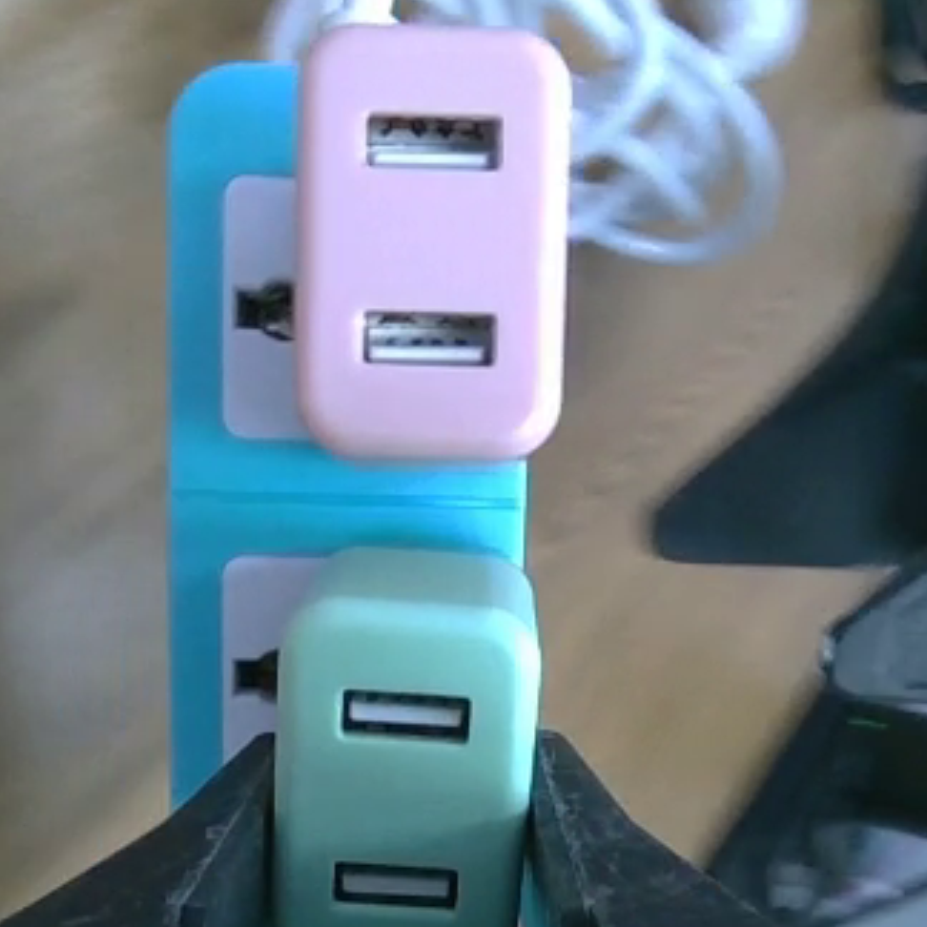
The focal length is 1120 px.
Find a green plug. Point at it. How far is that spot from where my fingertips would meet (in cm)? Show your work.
Where the fingertips would meet: at (410, 747), depth ≈ 14.9 cm
Green plug: at (404, 756), depth ≈ 11.4 cm
Forward = object depth − fingertip depth = 11.4 − 14.9 = -3.5 cm
Right of the fingertips ≈ 0.1 cm
Down from the fingertips ≈ -0.3 cm
Distance = √(forward² + right² + down²) = √((-3.5)² + 0.1² + (-0.3)²) = 3.5 cm
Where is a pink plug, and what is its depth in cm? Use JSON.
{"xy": [427, 244], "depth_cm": 11.7}
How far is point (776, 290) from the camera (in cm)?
47.0
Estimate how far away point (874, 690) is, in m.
0.187
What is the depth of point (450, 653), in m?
0.113
